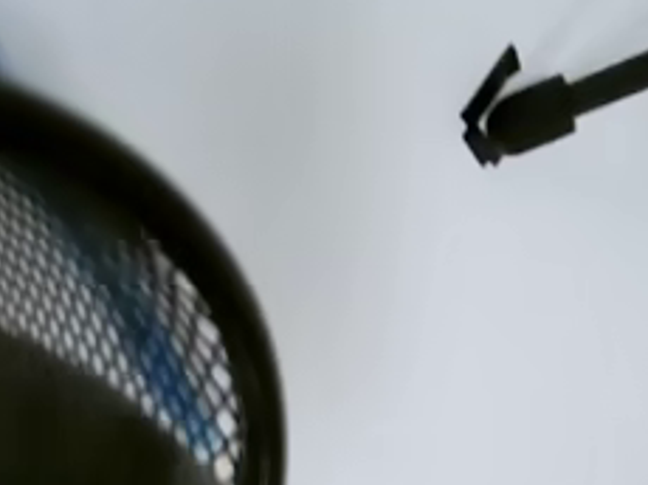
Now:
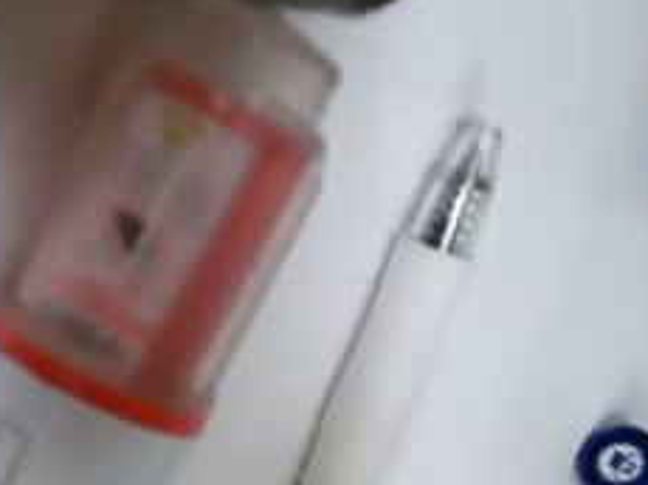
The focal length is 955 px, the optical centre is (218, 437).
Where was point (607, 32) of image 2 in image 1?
out of view
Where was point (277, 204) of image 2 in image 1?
out of view
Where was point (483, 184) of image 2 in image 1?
out of view
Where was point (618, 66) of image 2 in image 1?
out of view
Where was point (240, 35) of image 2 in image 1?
out of view
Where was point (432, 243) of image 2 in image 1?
out of view
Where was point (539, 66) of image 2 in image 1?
out of view
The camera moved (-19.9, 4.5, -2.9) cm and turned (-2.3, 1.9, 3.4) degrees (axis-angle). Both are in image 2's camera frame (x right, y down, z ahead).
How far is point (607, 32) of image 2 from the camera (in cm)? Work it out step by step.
Same point in image 1: out of view, so can't triangulate
Depth ≈ 13.6 cm
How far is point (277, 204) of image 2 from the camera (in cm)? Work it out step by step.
Same point in image 1: out of view, so can't triangulate
Depth ≈ 8.1 cm
